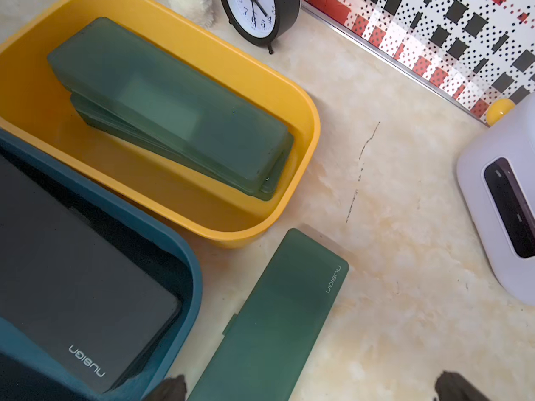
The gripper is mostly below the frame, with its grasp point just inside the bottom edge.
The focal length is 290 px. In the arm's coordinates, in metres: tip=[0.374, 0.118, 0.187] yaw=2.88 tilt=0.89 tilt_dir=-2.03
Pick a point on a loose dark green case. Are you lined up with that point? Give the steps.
Loose dark green case: pixel (263, 352)
Going straight down, the gripper lands at: (264, 380)
Gap right in the image ≈ -0.002 m
Gap up in the image ≈ 0.020 m
Image right, in the arm's axes = (cos(yaw), sin(yaw)) = (cos(2.88), sin(2.88)) = (-0.966, 0.259)
Image up, in the arm's axes = (-sin(yaw), cos(yaw)) = (-0.259, -0.966)
Move = gap right × image right + gap up × image up = -0.002 × (-0.966, 0.259) + 0.020 × (-0.259, -0.966) = (-0.003, -0.020) m
Target = tip + move = (0.374, 0.118) + (-0.003, -0.020) = (0.371, 0.098) m
Distance to move = √((-0.003)² + (-0.020)²) = 0.02022 m
Lined up (within 0.02 m)? 0.02022 ≥ 0.02, so no
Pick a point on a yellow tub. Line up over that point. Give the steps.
Yellow tub: pixel (12, 97)
Going straight down, the gripper lands at: (264, 380)
Gap right in the image ≈ -0.221 m
Gap up in the image ≈ 0.195 m
Image right, in the arm's axes = (cos(yaw), sin(yaw)) = (cos(2.88), sin(2.88)) = (-0.966, 0.259)
Image up, in the arm's axes = (-sin(yaw), cos(yaw)) = (-0.259, -0.966)
Move = gap right × image right + gap up × image up = -0.221 × (-0.966, 0.259) + 0.195 × (-0.259, -0.966) = (0.163, -0.246) m
Target = tip + move = (0.374, 0.118) + (0.163, -0.246) = (0.537, -0.128) m
Distance to move = √(0.163² + (-0.246)²) = 0.295 m
Lined up before the move (within 0.02 m)? 0.295 ≥ 0.02, so no
